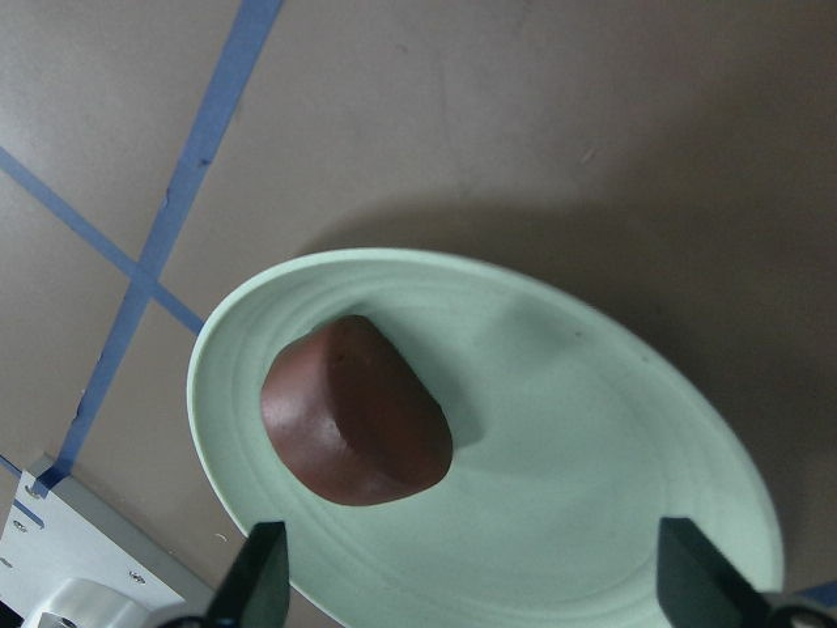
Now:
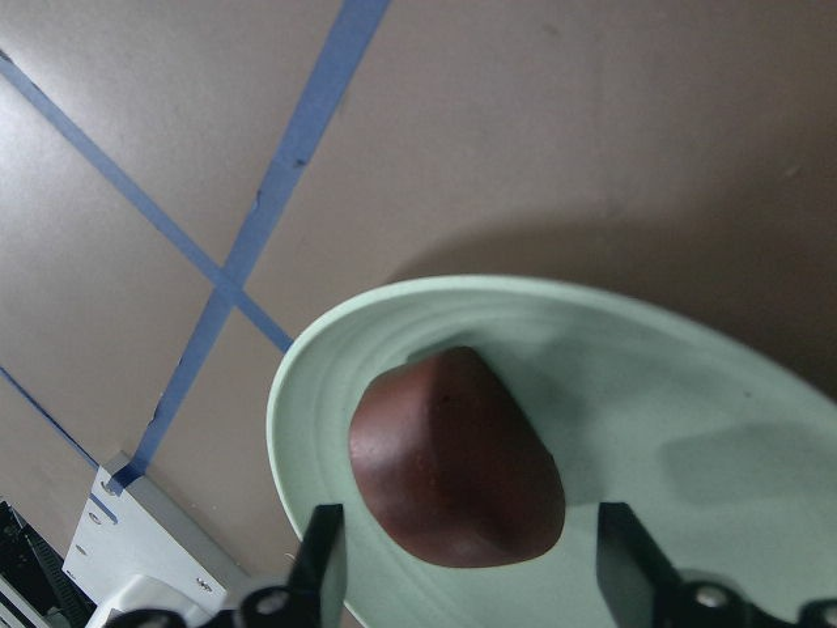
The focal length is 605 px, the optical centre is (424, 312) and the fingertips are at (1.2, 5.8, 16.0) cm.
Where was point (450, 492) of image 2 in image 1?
[351, 438]
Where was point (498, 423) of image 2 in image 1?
[388, 376]
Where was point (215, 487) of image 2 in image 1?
[141, 478]
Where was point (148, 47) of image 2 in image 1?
[57, 62]
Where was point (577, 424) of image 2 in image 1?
[455, 374]
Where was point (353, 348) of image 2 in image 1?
[262, 325]
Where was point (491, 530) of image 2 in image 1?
[389, 467]
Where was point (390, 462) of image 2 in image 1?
[296, 415]
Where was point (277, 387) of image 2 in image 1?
[194, 365]
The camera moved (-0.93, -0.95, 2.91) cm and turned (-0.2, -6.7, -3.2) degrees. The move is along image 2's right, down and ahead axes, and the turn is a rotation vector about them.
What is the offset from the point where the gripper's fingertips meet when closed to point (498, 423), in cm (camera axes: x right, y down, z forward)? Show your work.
In image 1: (388, 376)
Lens distortion: small
Corrected for the turn = (388, 376) rotated by (0.2, 6.7, 3.2) degrees = (455, 374)
Disparity in y = 374 - 423 = -49 px
Pixels from centre = 374 - 312 = 62 px
Depth = (focal length * move down - pixels from centre * move ahead) / disparity = (605 * (-0.95) - 62 * 2.91) / (-49) = (-574.75 - 180.42) / (-49) = -755.17 / (-49) = 15.4 cm
Right of the camera = (x - centre x) * depth / focal length = (498 - 424) * 15.4 / 605 = 1.9 cm
Down from the camera = (y - centre y) * depth / focal length = (423 - 312) * 15.4 / 605 = 2.8 cm
From the fingertips = (right, down, depth) - fingertips = (1.9, 2.8, 15.4) - (1.2, 5.8, 16.0) = (0.7, -3.0, -0.6) cm
Would closing now pinch that exact spot? no
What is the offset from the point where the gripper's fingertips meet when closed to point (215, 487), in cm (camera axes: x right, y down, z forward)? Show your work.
In image 1: (141, 478)
Lens distortion: small
Corrected for the turn = (141, 478) rotated by (0.2, 6.7, 3.2) degrees = (215, 455)
Disparity in y = 455 - 487 = -32 px
Pixels from centre = 455 - 312 = 143 px
Depth = (focal length * move down - pixels from centre * move ahead) / disparity = (605 * (-0.95) - 143 * 2.91) / (-32) = (-574.75 - 416.13) / (-32) = -990.88 / (-32) = 31.0 cm
Right of the camera = (x - centre x) * depth / focal length = (215 - 424) * 31.0 / 605 = -10.7 cm
Down from the camera = (y - centre y) * depth / focal length = (487 - 312) * 31.0 / 605 = 9.0 cm
From the fingertips = (right, down, depth) - fingertips = (-10.7, 9.0, 31.0) - (1.2, 5.8, 16.0) = (-11.9, 3.2, 15.0) cm
Would closing now pinch that exact spot? no
